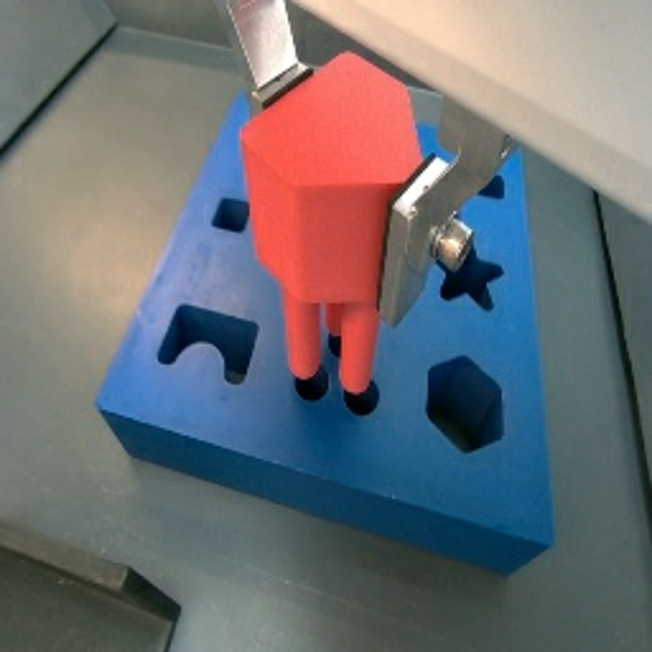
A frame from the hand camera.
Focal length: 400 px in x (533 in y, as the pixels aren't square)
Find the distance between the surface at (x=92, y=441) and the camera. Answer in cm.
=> 24.5
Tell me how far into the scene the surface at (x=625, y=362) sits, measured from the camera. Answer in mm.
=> 280
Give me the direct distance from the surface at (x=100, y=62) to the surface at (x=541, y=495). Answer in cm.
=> 51.1
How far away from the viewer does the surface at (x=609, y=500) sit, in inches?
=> 9.3
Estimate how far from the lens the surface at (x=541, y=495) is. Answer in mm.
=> 186
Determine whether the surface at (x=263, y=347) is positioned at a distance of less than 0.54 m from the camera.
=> yes
